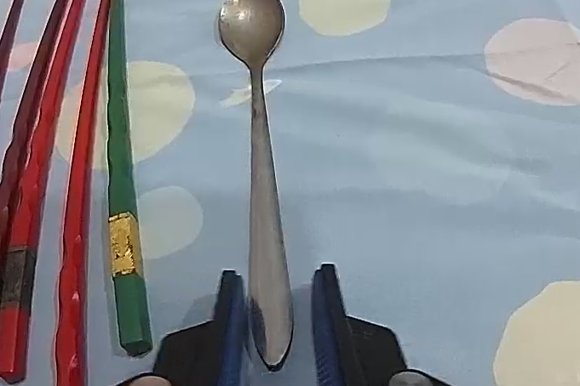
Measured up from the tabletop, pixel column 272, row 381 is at 0 millimeters.
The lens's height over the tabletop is 123 millimeters.
